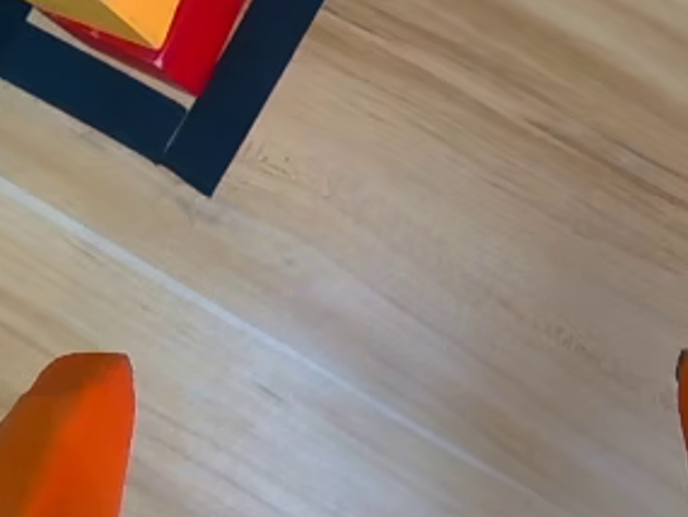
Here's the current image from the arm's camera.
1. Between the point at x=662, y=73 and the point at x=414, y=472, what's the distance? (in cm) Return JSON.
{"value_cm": 14.0}
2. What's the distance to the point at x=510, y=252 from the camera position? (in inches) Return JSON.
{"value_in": 11.2}
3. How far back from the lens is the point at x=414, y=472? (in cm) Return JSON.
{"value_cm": 28.3}
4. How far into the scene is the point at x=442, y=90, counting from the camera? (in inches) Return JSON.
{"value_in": 11.4}
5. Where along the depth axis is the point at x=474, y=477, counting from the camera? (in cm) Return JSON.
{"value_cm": 28.1}
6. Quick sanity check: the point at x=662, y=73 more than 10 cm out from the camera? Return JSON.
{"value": true}
